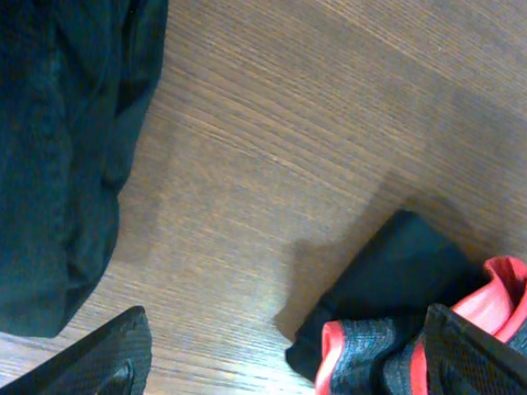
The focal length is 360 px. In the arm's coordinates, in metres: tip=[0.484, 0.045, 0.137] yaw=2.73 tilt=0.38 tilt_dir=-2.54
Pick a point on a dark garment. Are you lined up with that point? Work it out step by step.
Dark garment: pixel (51, 64)
Where the gripper would land: (243, 219)
Error right in the picture ≈ -0.086 m
Error up in the picture ≈ 0.082 m
Picture right, in the arm's axes = (cos(yaw), sin(yaw)) = (cos(2.73), sin(2.73)) = (-0.916, 0.400)
Picture up, in the arm's axes = (-sin(yaw), cos(yaw)) = (-0.400, -0.916)
Move = error right * picture right + error up * picture up = -0.086 * (-0.916, 0.400) + 0.082 * (-0.400, -0.916) = (0.046, -0.110) m
Target = tip + move = (0.484, 0.045) + (0.046, -0.110) = (0.530, -0.065) m
Distance to move = sqrt(0.046^2 + (-0.110)^2) = 0.119 m
Lined up (within 0.02 m)? 0.119 >= 0.02, so no
